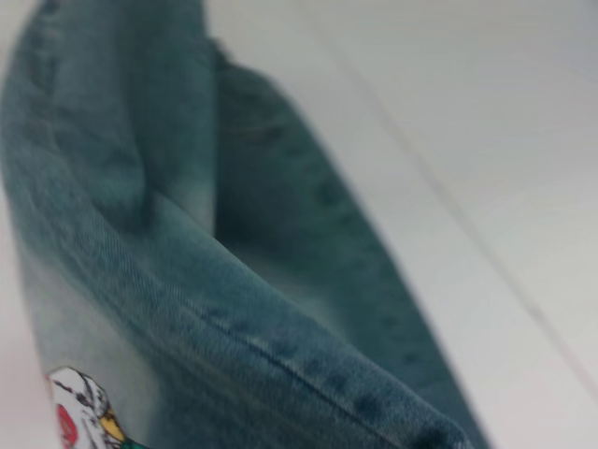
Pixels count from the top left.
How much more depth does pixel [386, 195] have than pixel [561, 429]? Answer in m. Pixel [386, 195] sits 0.112 m further back.
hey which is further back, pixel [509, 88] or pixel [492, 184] Farther: pixel [509, 88]
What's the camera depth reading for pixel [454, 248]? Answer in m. About 0.460 m from the camera.
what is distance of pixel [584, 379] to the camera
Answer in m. I'd estimate 0.405 m.
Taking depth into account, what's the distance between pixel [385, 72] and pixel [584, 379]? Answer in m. Somewhere around 0.369 m.
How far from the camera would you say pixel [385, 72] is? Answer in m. Approximately 0.622 m.
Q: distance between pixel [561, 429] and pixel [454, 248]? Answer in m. Around 0.152 m, point to point.
